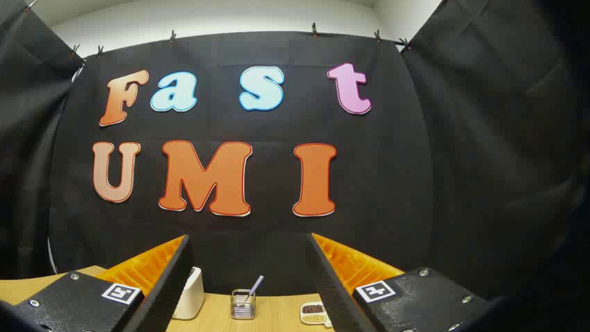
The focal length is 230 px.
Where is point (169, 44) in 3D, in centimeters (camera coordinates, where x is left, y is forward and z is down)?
(66.2, 93.1, -76.7)

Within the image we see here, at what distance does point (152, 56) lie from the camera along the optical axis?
90.2 cm

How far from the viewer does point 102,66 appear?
0.870 m

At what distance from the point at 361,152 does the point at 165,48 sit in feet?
3.790

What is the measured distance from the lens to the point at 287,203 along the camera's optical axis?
760 mm

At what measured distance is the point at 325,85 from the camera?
2.938 feet

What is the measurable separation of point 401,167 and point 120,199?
44.45 inches

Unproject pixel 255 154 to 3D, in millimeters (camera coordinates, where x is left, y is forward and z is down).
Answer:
(135, 781, -44)

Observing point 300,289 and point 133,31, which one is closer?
point 300,289

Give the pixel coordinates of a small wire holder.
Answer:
(243, 304)

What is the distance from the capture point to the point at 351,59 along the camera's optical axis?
960mm

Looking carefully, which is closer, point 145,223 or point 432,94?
point 145,223

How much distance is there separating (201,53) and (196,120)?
0.453 meters

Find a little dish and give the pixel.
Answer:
(314, 312)

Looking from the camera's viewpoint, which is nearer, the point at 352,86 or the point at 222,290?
the point at 222,290

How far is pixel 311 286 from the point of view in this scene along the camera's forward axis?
72.8cm

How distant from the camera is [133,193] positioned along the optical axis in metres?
0.713

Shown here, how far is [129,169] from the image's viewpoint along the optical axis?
731mm

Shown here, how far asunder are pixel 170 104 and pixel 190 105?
0.099 meters
